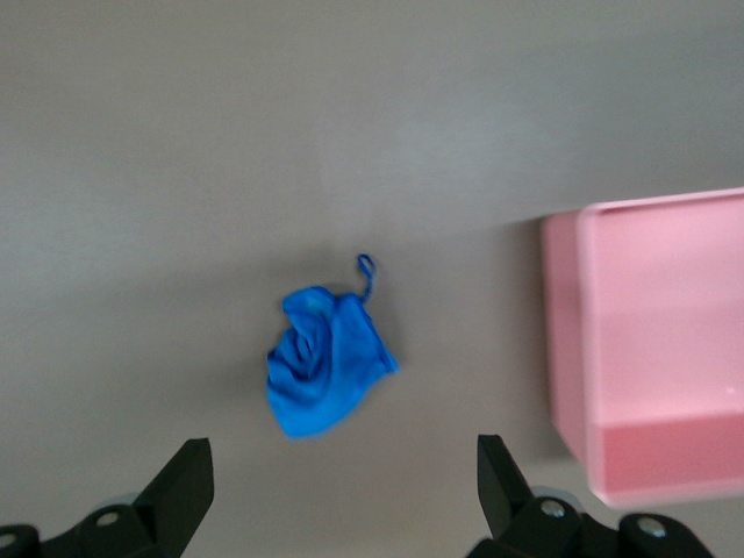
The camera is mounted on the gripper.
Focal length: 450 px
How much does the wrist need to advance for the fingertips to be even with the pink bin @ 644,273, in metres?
Something like 0.260 m.
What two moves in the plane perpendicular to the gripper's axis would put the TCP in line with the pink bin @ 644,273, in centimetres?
It's 26.7 cm right and 3.6 cm up.
